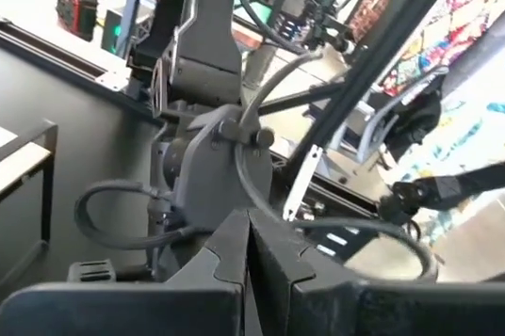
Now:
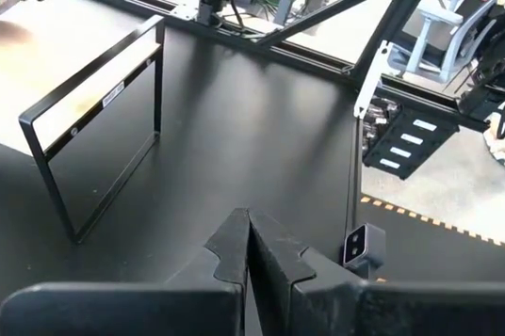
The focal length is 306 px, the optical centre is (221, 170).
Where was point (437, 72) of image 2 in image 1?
[354, 153]
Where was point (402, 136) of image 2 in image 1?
[328, 236]
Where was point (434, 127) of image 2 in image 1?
[357, 231]
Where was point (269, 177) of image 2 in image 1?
hidden
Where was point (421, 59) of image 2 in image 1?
[342, 139]
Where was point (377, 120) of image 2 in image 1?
[305, 216]
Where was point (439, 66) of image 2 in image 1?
[356, 148]
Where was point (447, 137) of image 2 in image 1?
[366, 242]
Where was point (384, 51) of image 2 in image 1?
[315, 155]
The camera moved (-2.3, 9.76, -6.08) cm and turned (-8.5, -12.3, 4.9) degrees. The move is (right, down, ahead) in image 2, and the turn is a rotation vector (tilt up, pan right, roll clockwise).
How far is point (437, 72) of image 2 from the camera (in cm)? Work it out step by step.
Same point in image 1: (354, 153)
Lens distortion: small
With the camera's turn undone = (354, 153) rotated by (8.5, 12.3, -4.9) degrees = (442, 85)
Disparity in y = 85 - 72 = 13 px
Pixels from centre = 85 - 170 = -85 px
Depth = (focal length * move down - pixels from centre * move ahead) / disparity = (306 * 9.76 - (-85) * (-6.08)) / 13 = (2986.56 - 516.8) / 13 = 2469.76 / 13 = 190.0 cm
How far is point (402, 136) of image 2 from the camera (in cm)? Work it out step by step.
Same point in image 1: (328, 236)
Lens distortion: small
With the camera's turn undone = (328, 236) rotated by (8.5, 12.3, -4.9) degrees = (410, 181)
Disparity in y = 181 - 136 = 45 px
Pixels from centre = 181 - 170 = 11 px
Depth = (focal length * move down - pixels from centre * move ahead) / disparity = (306 * 9.76 - 11 * (-6.08)) / 45 = (2986.56 - (-66.88)) / 45 = 3053.44 / 45 = 67.9 cm
